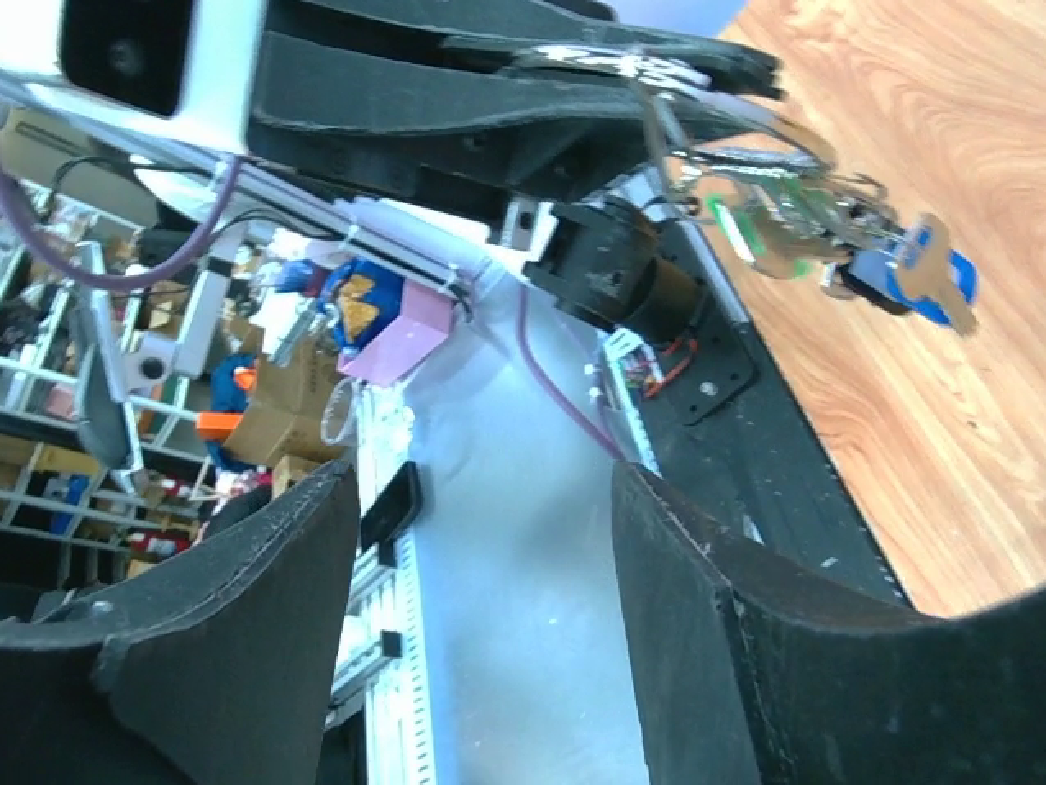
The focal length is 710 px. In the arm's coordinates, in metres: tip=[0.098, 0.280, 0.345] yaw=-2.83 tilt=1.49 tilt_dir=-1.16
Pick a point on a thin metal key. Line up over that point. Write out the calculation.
Thin metal key: at (923, 279)
Going straight down, the gripper lands at: (1040, 670)
Gap right in the picture ≈ 0.068 m, ignoring height (the point only appears left of the landing spot because of the viewpoint)
Gap up in the picture ≈ 0.074 m
Picture right, in the arm's axes = (cos(yaw), sin(yaw)) = (cos(-2.83), sin(-2.83)) = (-0.952, -0.307)
Picture up, in the arm's axes = (-sin(yaw), cos(yaw)) = (0.307, -0.952)
Move = gap right × picture right + gap up × picture up = 0.068 × (-0.952, -0.307) + 0.074 × (0.307, -0.952) = (-0.042, -0.091) m
Target = tip + move = (0.098, 0.280) + (-0.042, -0.091) = (0.056, 0.189) m
Length of the move = √((-0.042)² + (-0.091)²) = 0.100 m
Lined up to begin with (within 0.02 m)? 0.100 ≥ 0.02, so no
